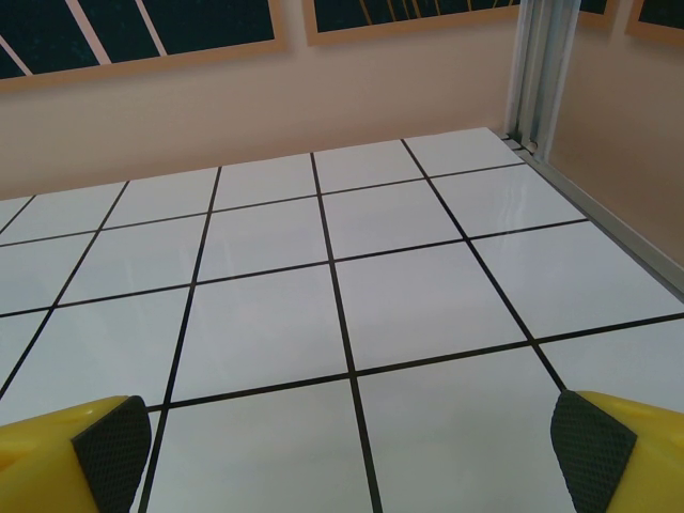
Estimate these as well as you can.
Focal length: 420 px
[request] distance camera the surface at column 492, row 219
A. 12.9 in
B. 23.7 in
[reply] A. 12.9 in
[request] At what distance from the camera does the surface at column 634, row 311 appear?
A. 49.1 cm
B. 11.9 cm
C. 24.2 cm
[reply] C. 24.2 cm
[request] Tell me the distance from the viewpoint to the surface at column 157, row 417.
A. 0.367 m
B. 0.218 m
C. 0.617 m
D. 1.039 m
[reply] B. 0.218 m
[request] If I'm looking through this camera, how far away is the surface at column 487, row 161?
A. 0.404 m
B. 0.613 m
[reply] A. 0.404 m
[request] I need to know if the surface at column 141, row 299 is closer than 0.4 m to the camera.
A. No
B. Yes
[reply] B. Yes
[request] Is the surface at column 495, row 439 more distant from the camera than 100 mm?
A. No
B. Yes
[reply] B. Yes
